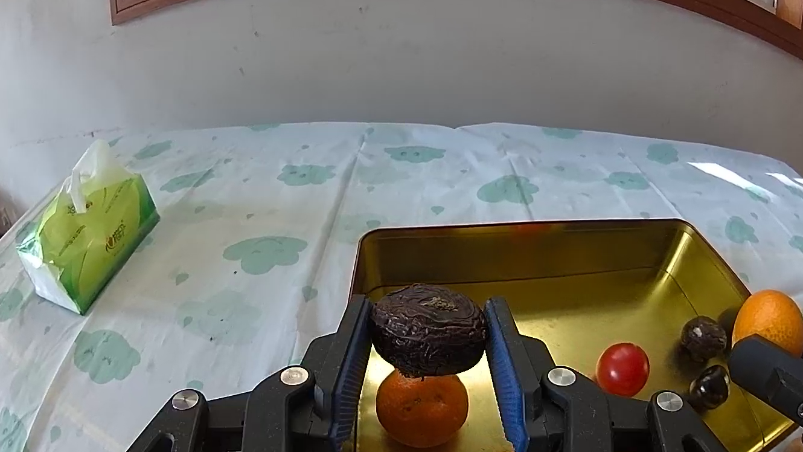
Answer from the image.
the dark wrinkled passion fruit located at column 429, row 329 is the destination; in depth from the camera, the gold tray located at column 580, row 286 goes closer
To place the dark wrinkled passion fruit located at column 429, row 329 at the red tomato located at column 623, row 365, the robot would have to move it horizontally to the right in the image.
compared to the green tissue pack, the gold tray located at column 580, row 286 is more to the right in this shot.
